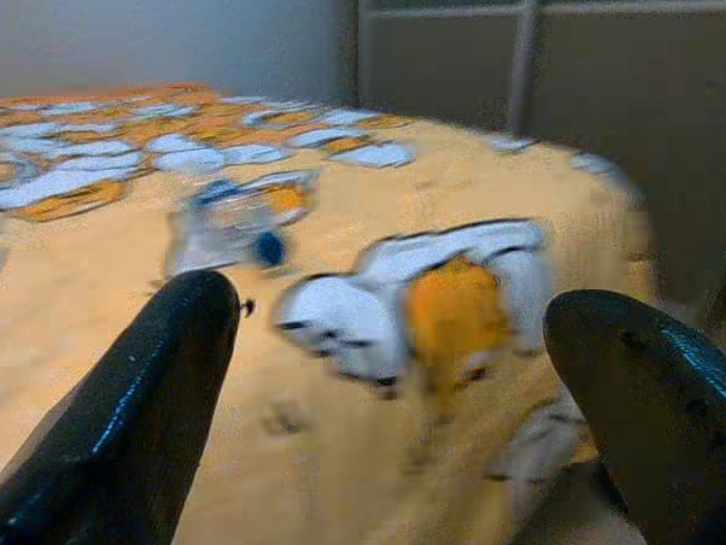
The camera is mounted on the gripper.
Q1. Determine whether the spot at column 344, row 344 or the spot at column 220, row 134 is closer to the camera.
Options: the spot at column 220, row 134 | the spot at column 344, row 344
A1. the spot at column 344, row 344

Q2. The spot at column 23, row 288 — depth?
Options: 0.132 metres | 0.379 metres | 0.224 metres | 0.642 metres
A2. 0.379 metres

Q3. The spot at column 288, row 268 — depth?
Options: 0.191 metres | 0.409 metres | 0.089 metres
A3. 0.409 metres

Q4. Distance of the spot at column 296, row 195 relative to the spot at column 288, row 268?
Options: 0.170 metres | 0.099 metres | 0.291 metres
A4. 0.170 metres

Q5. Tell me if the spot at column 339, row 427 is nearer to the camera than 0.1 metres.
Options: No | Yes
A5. No

